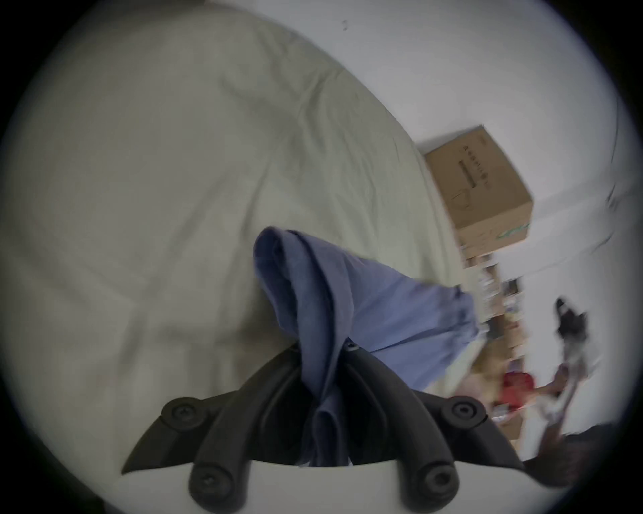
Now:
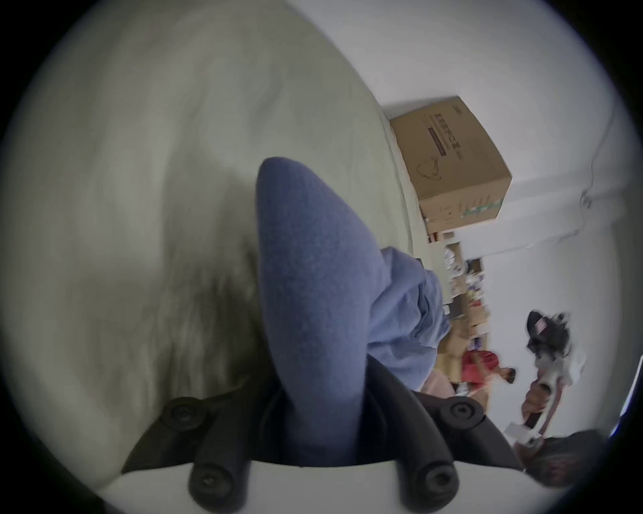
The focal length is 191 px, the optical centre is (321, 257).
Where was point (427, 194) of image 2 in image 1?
[463, 223]
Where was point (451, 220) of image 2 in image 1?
[485, 245]
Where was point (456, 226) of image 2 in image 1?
[491, 249]
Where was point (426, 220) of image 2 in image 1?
[464, 246]
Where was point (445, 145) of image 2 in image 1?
[474, 177]
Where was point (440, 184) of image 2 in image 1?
[473, 214]
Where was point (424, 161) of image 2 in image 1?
[458, 193]
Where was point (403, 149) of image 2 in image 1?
[439, 183]
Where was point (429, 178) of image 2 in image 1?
[463, 209]
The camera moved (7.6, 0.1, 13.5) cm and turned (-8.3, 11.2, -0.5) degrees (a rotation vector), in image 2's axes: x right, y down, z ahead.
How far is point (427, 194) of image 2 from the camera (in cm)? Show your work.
Same point in image 1: (463, 223)
Lens distortion: too large to triangulate
Depth by eye ≈ 76.6 cm
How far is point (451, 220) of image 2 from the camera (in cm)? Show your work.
Same point in image 1: (485, 245)
Lens distortion: too large to triangulate
Depth by eye ≈ 90.3 cm
